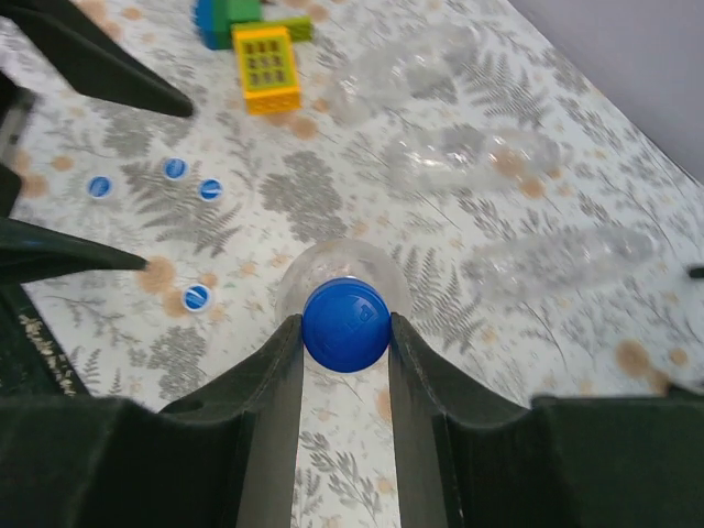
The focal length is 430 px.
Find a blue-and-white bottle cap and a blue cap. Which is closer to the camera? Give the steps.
Blue-and-white bottle cap: at (211, 189), depth ≈ 47.6 cm
Blue cap: at (345, 312), depth ≈ 13.6 cm
Depths: 13.6 < 47.6
Answer: blue cap
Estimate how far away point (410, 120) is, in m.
0.532
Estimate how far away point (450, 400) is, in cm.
7.6
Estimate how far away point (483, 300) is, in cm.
47.6
